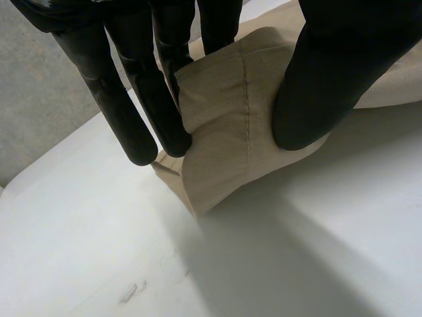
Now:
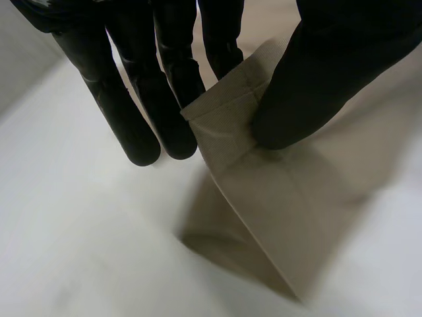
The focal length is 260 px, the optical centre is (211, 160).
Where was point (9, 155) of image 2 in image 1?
[112, 134]
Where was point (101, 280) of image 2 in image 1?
[179, 290]
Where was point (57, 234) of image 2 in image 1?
[139, 218]
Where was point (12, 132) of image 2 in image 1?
hidden
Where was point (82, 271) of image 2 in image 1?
[157, 271]
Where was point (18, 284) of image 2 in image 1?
[90, 263]
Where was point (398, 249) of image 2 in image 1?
out of view
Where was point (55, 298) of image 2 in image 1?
[122, 294]
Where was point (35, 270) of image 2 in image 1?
[109, 252]
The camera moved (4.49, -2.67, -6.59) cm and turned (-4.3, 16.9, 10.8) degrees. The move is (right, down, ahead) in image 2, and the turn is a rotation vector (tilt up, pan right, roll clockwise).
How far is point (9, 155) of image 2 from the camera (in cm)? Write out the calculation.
Match in image 1: (112, 134)
Lens distortion: small
With the camera's turn undone = (112, 134) rotated by (4.3, -16.9, -10.8) degrees = (3, 138)
Shift in y = 138 - 155 = -17 px
Pixels from centre = 138 - 160 = -22 px
Depth = (focal length * move down - pixels from centre * move ahead) / shift = (260 * (-2.67) - (-22) * (-6.59)) / (-17) = (-694.2 - 144.98) / (-17) = -839.18 / (-17) = 49.4 cm
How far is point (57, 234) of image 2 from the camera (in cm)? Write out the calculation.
Match in image 1: (139, 218)
Lens distortion: small
With the camera's turn undone = (139, 218) rotated by (4.3, -16.9, -10.8) degrees = (61, 226)
Shift in y = 226 - 234 = -8 px, too small to triangulate
Depth by eye: about 31.0 cm
